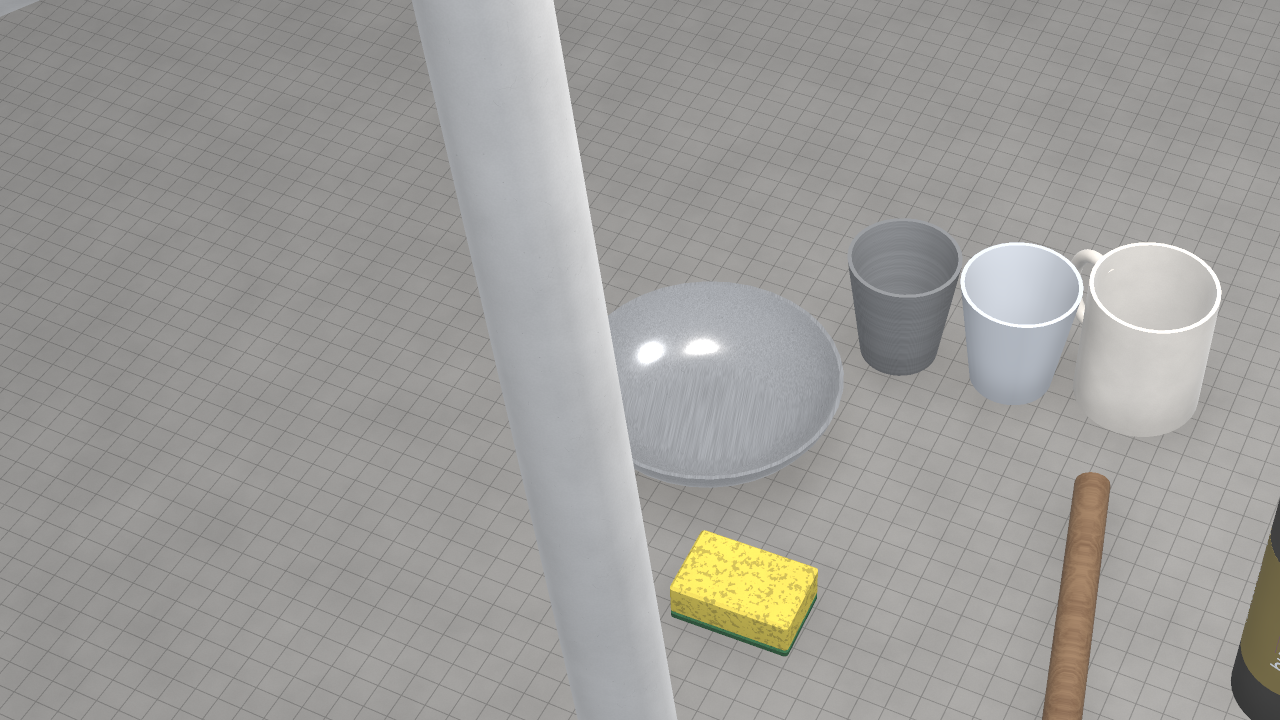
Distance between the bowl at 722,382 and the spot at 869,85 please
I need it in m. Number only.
0.37

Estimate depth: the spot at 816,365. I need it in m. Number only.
1.58

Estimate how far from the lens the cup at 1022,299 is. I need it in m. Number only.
1.59

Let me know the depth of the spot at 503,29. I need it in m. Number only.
0.74

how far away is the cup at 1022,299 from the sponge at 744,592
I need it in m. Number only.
0.33

